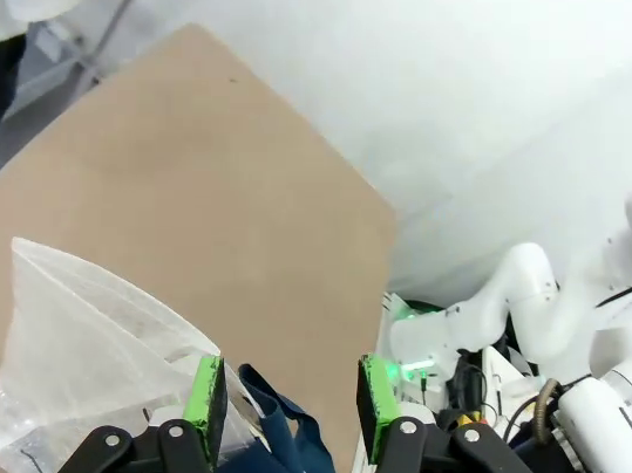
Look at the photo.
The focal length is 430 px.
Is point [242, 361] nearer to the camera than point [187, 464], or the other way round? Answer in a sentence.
Point [187, 464] is nearer.
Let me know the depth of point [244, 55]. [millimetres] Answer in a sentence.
I'd say 1415 mm.
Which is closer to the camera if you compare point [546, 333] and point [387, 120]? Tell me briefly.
Should be point [546, 333].
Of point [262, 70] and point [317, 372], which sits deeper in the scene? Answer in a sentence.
Point [262, 70] is more distant.
